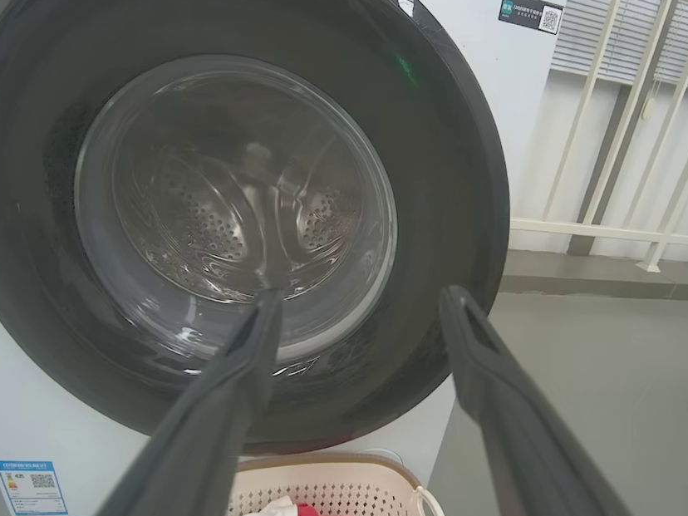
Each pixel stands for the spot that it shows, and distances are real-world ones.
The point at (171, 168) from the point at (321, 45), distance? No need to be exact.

A straight line from the point at (171, 168) to the point at (321, 45) would be 207 mm long.

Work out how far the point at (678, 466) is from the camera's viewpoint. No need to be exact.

Looking through the camera, the point at (678, 466) is about 776 mm away.

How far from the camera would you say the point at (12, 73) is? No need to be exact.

From the lens, the point at (12, 73) is about 303 mm away.

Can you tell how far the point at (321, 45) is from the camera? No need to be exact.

The photo places the point at (321, 45) at a depth of 321 mm.

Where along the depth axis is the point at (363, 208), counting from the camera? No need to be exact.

The estimated depth of the point at (363, 208) from the camera is 429 mm.

